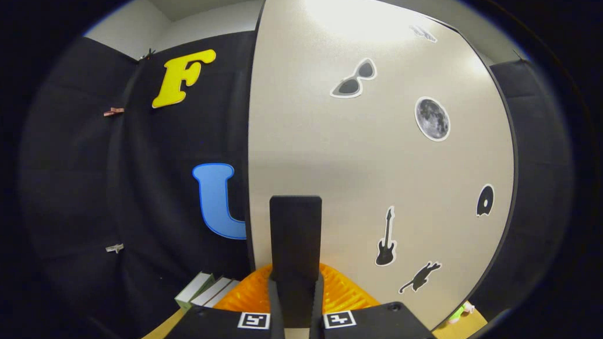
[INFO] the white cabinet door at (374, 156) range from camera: 14.2cm
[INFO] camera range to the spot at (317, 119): 14.3cm
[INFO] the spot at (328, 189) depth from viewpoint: 14.2cm
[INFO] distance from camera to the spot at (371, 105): 14.2cm
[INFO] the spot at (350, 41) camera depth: 14.7cm
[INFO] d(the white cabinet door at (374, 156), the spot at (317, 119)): 5.5cm
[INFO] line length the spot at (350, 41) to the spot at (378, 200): 17.8cm
